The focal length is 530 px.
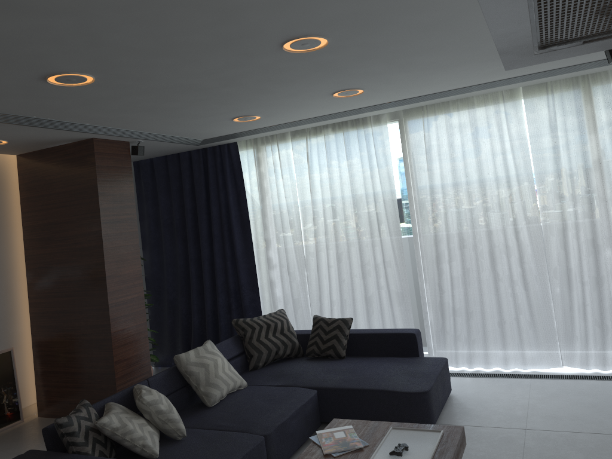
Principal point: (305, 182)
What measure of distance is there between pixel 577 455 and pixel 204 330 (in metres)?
4.22

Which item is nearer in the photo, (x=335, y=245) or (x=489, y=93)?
(x=489, y=93)

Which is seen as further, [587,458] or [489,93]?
[489,93]

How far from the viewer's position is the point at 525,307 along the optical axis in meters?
4.80

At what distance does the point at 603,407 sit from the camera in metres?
3.83

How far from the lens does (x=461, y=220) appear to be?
5003 mm

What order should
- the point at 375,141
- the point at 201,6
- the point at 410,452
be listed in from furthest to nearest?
the point at 375,141
the point at 410,452
the point at 201,6

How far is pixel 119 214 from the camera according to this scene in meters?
4.97

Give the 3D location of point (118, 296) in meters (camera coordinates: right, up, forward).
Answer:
(-1.72, -1.04, 4.82)

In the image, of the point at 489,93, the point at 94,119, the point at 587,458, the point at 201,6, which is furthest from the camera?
the point at 489,93

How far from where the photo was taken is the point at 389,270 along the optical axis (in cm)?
537

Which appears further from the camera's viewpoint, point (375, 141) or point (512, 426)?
point (375, 141)

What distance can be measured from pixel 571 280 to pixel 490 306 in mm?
748

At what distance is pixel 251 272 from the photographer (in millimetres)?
6003

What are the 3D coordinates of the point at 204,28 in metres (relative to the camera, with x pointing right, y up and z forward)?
(-0.48, 0.72, 2.48)

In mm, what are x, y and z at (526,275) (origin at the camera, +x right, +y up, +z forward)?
(1986, -843, 4761)

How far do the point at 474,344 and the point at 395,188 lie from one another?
166cm

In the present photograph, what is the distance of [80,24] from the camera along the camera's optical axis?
7.42 ft

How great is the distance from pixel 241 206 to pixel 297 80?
2690 mm

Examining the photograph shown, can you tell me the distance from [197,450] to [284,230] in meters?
2.94

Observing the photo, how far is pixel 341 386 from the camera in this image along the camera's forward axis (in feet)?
13.2

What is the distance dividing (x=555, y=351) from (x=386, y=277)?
1632 millimetres

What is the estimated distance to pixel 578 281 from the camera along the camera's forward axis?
4624 mm
